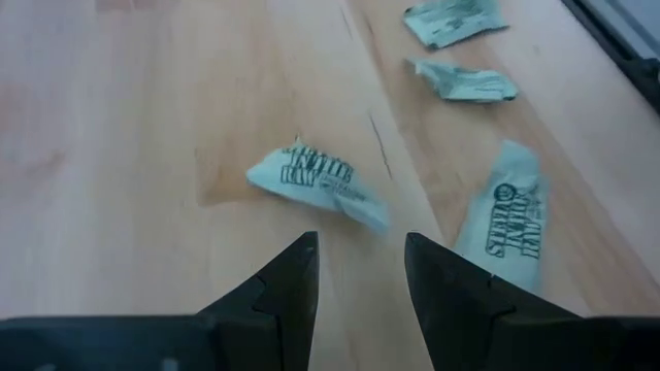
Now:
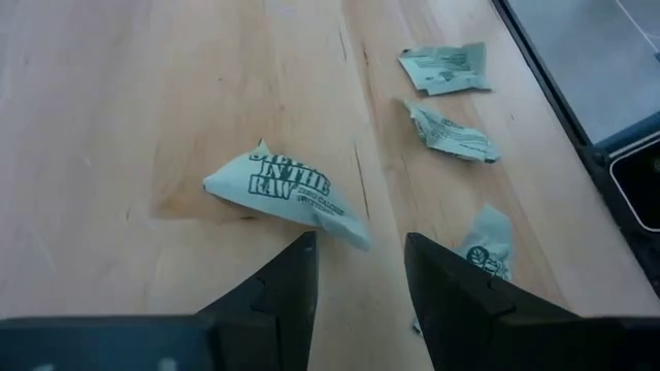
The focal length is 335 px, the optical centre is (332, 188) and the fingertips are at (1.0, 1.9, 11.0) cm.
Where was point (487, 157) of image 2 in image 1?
[505, 95]
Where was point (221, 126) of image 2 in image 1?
[245, 122]
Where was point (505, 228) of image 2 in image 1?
[532, 159]
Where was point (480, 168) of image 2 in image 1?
[500, 107]
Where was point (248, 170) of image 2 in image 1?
[280, 162]
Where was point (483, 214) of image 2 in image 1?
[506, 151]
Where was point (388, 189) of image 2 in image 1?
[406, 145]
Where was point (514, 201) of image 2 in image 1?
[542, 131]
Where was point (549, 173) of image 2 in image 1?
[584, 97]
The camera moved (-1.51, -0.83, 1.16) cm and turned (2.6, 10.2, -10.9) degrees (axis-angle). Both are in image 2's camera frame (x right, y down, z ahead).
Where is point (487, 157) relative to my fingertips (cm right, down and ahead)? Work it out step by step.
Same point in image 1: (505, 95)
Lens distortion: small
With the camera's turn undone = (505, 95) rotated by (-2.6, -10.2, 10.9) degrees = (446, 143)
Parallax in x = 446 - 487 = -41 px
Pixels from centre = 446 - 332 = 114 px
Depth = (focal length * move right - pixels from centre * move ahead) / parallax = (335 * (-1.51) - 114 * 1.16) / (-41) = (-505.85 - 132.24) / (-41) = -638.09 / (-41) = 15.6 cm
Right of the camera = (x - centre x) * depth / focal length = (487 - 332) * 15.6 / 335 = 7.2 cm
Down from the camera = (y - centre y) * depth / focal length = (157 - 188) * 15.6 / 335 = -1.4 cm
From the fingertips = (right, down, depth) - fingertips = (7.2, -1.4, 15.6) - (1.0, 1.9, 11.0) = (6.2, -3.3, 4.6) cm
Between the fingers? no
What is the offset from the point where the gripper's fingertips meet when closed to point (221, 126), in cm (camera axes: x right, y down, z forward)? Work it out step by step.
Same point in image 1: (245, 122)
Lens distortion: small
With the camera's turn undone = (245, 122) rotated by (-2.6, -10.2, 10.9) degrees = (193, 112)
Parallax in x = 193 - 221 = -28 px
Pixels from centre = 193 - 332 = -139 px
Depth = (focal length * move right - pixels from centre * move ahead) / parallax = (335 * (-1.51) - (-139) * 1.16) / (-28) = (-505.85 - (-161.24)) / (-28) = -344.61 / (-28) = 12.3 cm
Right of the camera = (x - centre x) * depth / focal length = (221 - 332) * 12.3 / 335 = -4.1 cm
Down from the camera = (y - centre y) * depth / focal length = (126 - 188) * 12.3 / 335 = -2.3 cm
From the fingertips = (right, down, depth) - fingertips = (-4.1, -2.3, 12.3) - (1.0, 1.9, 11.0) = (-5.1, -4.2, 1.3) cm
Between the fingers? no
